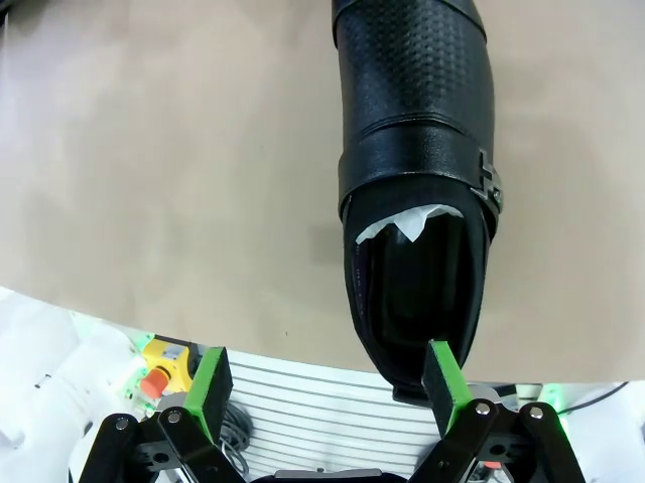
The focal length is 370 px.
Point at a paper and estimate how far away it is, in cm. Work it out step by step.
Location: (403, 224)
Edges: (402, 211), (414, 241)
Apparent span = sqrt((414 - 402)^2 + (241 - 211)^2) = 32 px
True span: about 1.2 cm
Distance = focal length * true span / apparent span = 370 * 1.2 / 32 = 13.9 cm
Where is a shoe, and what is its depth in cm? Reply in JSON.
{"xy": [413, 121], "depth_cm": 14.0}
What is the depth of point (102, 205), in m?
0.302
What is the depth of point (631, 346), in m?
0.223
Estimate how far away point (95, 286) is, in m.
0.352
